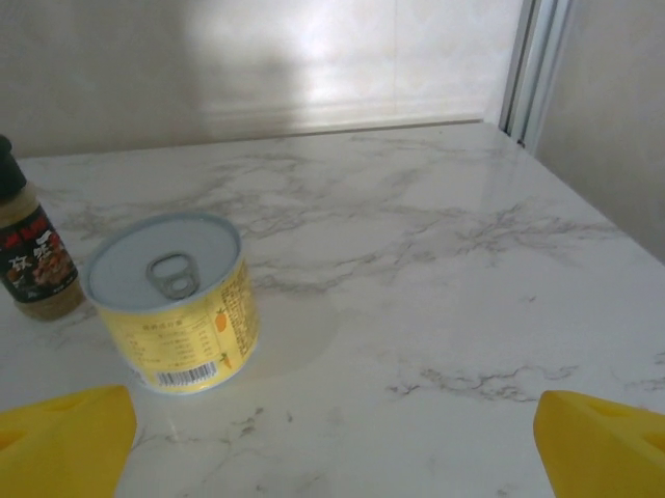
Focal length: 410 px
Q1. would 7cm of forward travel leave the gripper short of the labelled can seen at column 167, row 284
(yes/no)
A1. Yes

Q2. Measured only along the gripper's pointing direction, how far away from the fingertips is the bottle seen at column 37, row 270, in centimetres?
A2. 13.4cm

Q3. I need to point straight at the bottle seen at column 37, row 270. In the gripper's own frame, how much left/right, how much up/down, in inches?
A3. Left 6.7in, down 1.3in

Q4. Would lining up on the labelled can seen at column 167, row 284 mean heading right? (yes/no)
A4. No

